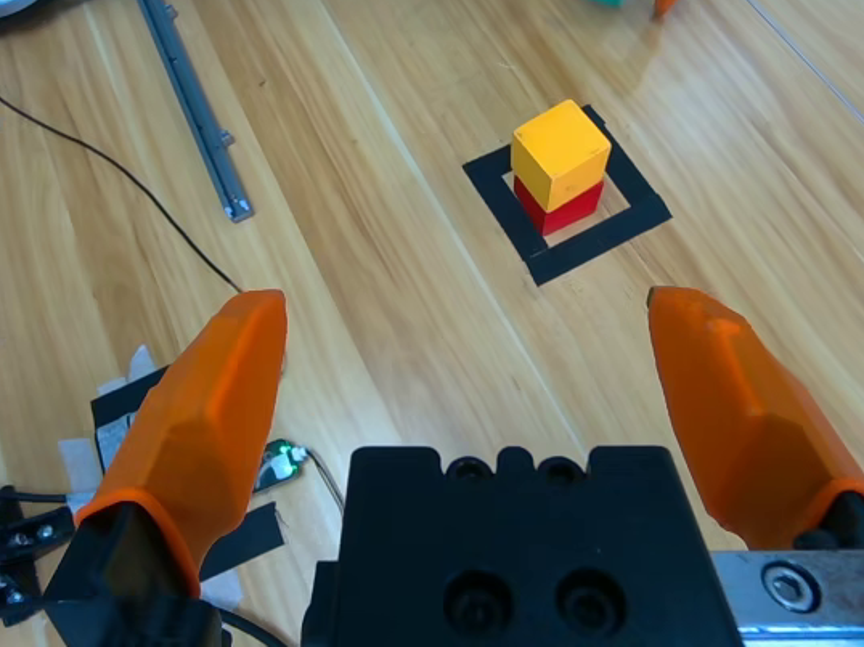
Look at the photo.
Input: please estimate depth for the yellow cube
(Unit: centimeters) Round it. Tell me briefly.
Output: Maybe 35 cm.
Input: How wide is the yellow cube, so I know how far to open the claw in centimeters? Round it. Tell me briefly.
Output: About 5 cm.
